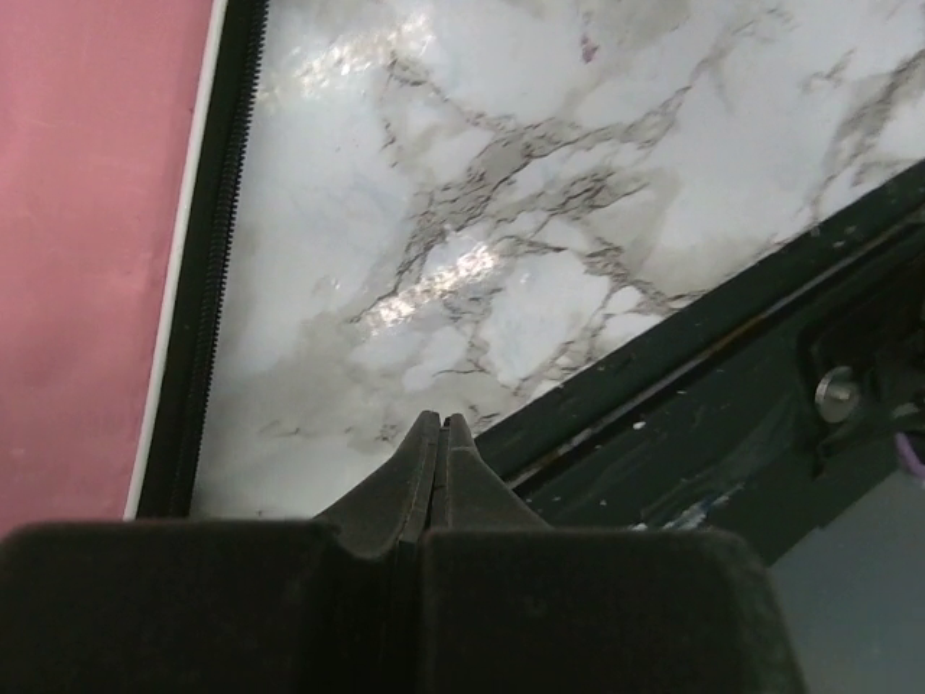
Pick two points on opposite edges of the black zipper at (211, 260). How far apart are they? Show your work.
Physical span ≈ 1.3 cm
Endpoints: (183, 255), (227, 263)
Apparent span = √((227 - 183)² + (263 - 255)²) = 45 px
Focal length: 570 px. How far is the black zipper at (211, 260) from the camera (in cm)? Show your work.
Depth = focal length · physical span / apparent span = 570 · 1.3 / 45 = 16.5 cm
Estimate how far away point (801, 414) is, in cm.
28.2
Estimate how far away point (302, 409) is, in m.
0.184
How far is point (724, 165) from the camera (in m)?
0.234
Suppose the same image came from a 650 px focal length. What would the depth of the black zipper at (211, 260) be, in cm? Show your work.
Depth = focal length · physical span / apparent span = 650 · 1.3 / 45 = 18.8 cm
